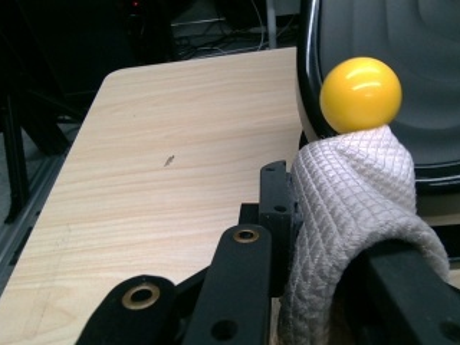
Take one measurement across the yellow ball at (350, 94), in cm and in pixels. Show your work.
Physical span ~ 3.0 cm
Edges: (320, 100), (401, 86)
Span in the image = sqrt((401 - 320)**2 + (100 - 86)**2) = 82 px
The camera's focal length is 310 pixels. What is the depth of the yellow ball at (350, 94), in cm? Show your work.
Distance = focal length * physical span / span in the image = 310 * 3.0 / 82 = 11.3 cm
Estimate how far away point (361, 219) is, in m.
0.070
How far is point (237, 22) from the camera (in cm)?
196.9
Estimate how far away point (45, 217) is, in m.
0.272
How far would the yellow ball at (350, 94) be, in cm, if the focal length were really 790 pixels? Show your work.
Distance = focal length * physical span / span in the image = 790 * 3.0 / 82 = 28.9 cm
